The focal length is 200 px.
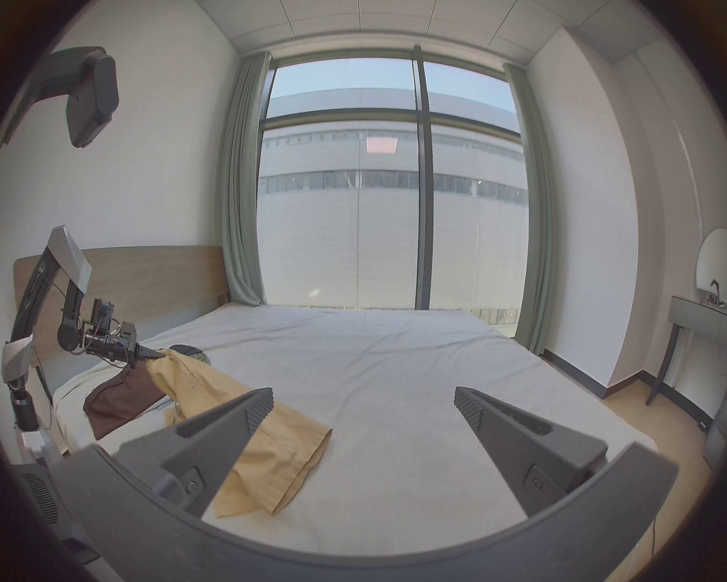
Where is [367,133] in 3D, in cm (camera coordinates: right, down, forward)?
(3.5, -132.2, 137.3)

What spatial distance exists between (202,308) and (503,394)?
1739 mm

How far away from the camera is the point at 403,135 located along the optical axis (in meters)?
1.37

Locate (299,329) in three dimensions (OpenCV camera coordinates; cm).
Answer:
(-34.0, 20.5, 102.0)

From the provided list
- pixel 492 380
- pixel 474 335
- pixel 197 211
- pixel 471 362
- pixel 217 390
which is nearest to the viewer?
pixel 217 390

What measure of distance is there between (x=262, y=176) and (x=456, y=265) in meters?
1.75

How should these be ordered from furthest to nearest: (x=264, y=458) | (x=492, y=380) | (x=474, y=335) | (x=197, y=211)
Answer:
(x=197, y=211)
(x=474, y=335)
(x=492, y=380)
(x=264, y=458)

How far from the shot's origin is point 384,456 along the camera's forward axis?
0.33 m

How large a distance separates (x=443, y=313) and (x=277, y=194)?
5.255ft

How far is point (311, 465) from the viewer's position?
29.0 cm

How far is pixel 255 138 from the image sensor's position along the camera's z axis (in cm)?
123.4

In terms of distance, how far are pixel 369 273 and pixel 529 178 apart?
1570mm

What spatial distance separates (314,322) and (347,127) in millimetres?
1593

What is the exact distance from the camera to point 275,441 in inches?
11.57

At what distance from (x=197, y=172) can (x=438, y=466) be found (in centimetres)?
200.6

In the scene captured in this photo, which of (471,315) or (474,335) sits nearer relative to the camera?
(474,335)

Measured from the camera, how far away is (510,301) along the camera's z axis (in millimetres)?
1433

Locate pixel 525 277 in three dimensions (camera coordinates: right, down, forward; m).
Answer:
(1.307, -0.113, 1.300)

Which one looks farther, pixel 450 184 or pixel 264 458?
pixel 450 184

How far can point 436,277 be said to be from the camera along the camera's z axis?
1442 mm

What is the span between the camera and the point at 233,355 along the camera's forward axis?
691 mm

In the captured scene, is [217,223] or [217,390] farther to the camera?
[217,223]

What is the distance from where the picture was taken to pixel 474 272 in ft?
4.66
